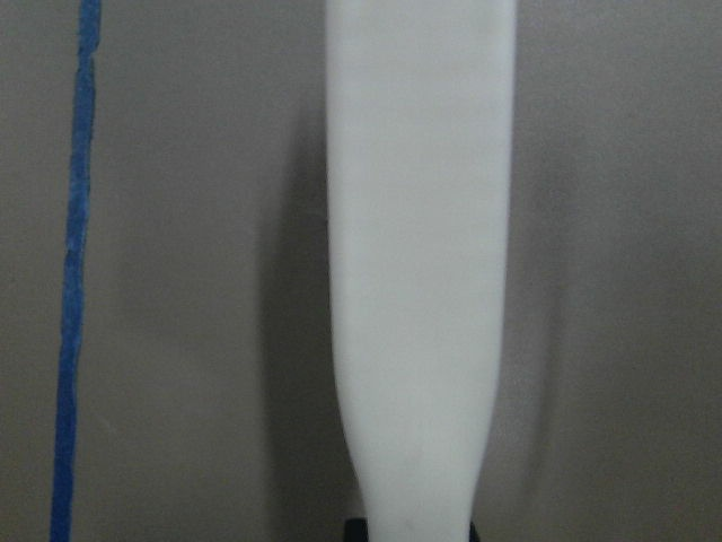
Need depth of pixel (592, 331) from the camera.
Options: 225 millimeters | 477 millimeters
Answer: 225 millimeters
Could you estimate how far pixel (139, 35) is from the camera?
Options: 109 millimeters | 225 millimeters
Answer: 225 millimeters
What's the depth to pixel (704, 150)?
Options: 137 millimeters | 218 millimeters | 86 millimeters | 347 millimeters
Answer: 218 millimeters
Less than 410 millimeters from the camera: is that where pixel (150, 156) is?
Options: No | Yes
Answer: Yes
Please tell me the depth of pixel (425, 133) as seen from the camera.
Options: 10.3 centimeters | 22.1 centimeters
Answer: 10.3 centimeters
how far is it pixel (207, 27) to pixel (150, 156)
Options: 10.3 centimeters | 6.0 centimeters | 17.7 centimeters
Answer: 6.0 centimeters
